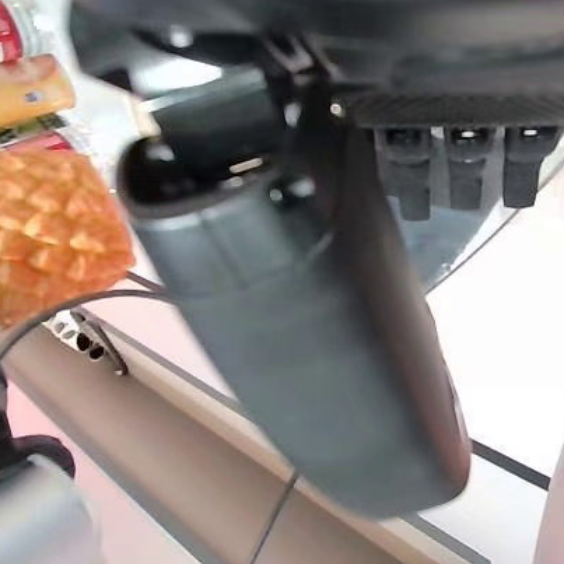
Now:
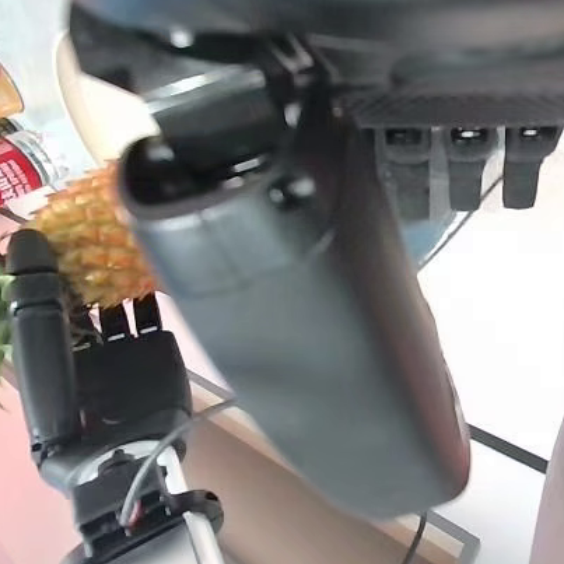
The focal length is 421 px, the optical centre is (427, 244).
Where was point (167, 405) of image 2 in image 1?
hidden
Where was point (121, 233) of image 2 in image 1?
hidden
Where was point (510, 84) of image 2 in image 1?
on the gripper
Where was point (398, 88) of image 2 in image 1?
on the gripper
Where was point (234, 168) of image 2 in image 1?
on the gripper
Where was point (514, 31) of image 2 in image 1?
on the gripper
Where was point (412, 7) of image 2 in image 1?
on the gripper
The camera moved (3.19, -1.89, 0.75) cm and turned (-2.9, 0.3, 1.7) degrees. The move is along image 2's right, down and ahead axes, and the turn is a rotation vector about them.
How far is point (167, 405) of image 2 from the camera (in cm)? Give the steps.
Same point in image 1: hidden, so can't triangulate
Depth ~ 23.7 cm
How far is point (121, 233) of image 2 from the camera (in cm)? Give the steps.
Same point in image 1: hidden, so can't triangulate
Depth ~ 22.4 cm
